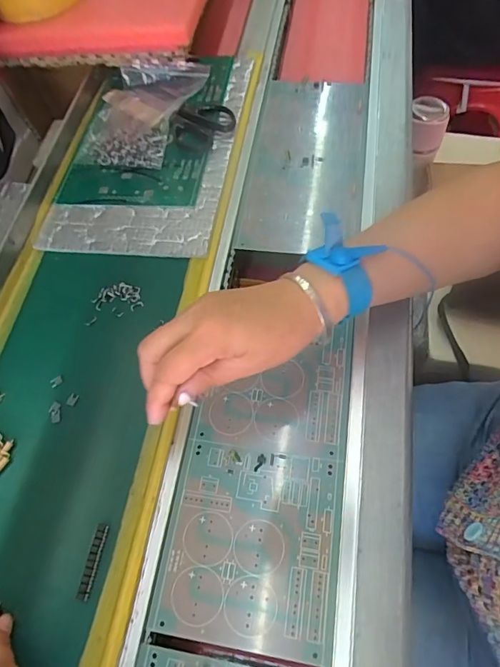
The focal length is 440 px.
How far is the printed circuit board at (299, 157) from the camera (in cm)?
49.1
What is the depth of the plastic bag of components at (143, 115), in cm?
50.3
